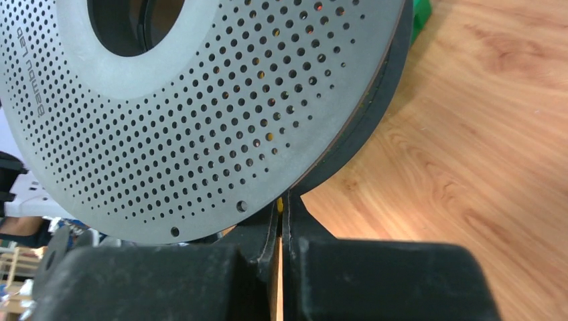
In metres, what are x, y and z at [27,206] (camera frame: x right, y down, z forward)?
(-0.379, 0.072, 0.425)

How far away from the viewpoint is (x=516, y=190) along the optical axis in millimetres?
319

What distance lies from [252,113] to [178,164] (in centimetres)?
3.7

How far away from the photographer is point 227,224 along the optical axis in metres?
0.099

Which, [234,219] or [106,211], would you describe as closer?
[234,219]

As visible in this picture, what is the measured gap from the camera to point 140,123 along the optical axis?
112 millimetres

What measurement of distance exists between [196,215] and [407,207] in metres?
0.352

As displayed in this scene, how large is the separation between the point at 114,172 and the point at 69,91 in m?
0.046

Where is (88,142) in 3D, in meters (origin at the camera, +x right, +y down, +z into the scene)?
(-0.085, -0.007, 0.125)

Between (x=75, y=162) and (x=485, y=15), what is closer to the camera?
(x=75, y=162)

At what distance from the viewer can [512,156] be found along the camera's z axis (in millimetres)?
335

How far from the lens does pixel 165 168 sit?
0.355 ft

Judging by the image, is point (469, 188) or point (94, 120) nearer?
point (94, 120)

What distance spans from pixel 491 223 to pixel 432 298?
1.215 feet

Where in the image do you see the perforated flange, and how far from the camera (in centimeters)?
(201, 113), 10.1 centimeters

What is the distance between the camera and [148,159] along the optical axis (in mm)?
111

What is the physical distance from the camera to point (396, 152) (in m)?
0.432

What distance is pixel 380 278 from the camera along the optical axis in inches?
1.24
